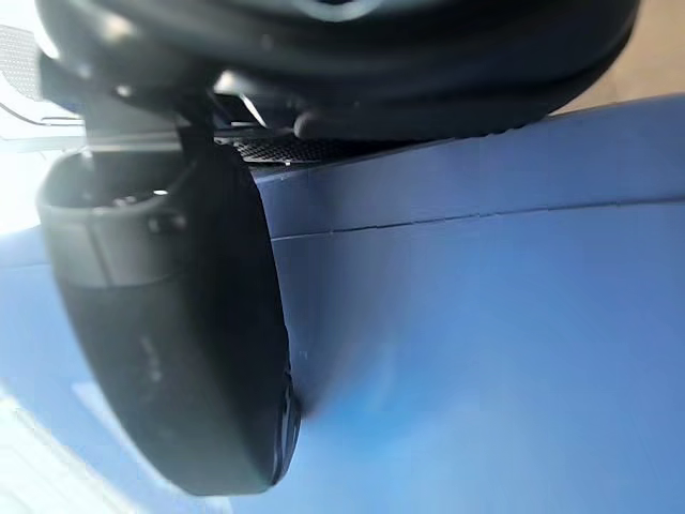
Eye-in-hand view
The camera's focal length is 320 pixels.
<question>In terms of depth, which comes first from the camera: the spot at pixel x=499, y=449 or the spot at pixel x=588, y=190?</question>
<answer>the spot at pixel x=588, y=190</answer>
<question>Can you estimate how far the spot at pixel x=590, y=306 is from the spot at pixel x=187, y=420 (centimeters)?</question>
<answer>10.0 cm</answer>
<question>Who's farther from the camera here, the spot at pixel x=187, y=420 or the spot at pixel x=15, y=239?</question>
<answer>the spot at pixel x=15, y=239</answer>
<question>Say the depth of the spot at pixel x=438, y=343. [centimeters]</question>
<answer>9.8 cm</answer>
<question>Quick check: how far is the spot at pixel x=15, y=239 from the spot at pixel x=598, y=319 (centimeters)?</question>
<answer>21.8 cm</answer>
